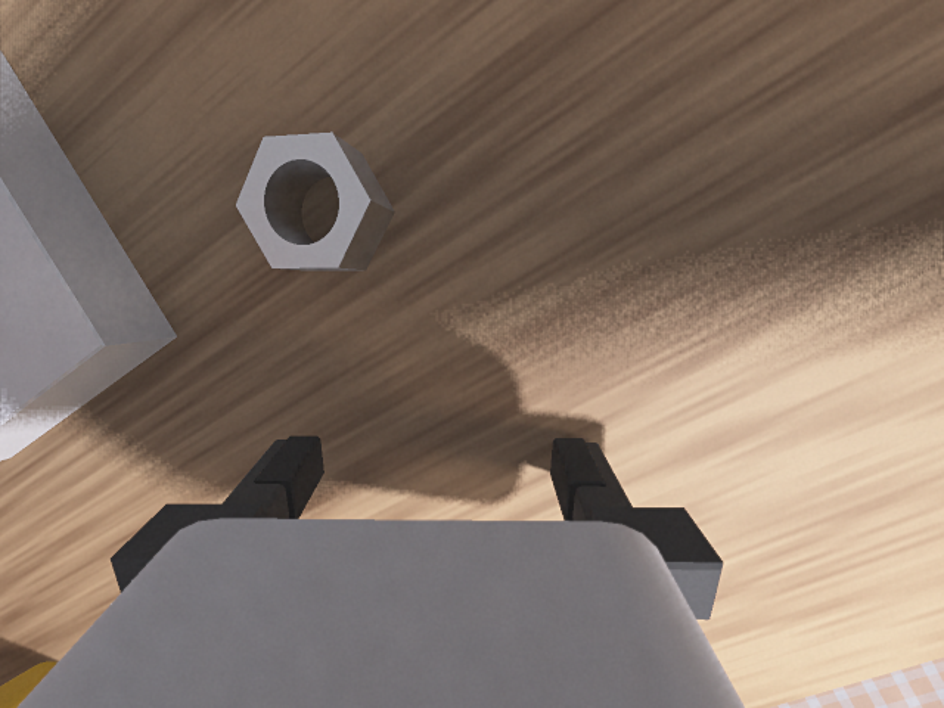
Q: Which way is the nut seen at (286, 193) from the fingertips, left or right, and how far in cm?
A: 4.9 cm left
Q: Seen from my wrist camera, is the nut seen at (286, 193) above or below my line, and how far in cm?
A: 8.3 cm up
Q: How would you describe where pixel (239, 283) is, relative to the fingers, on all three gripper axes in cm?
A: 7.4 cm left; 5.2 cm up; 3.5 cm forward
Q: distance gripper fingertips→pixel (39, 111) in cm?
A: About 20.0 cm
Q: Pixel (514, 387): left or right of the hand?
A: Right
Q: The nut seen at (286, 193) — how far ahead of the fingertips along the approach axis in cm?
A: About 2.5 cm
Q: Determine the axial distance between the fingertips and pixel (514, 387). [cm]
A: About 1.0 cm
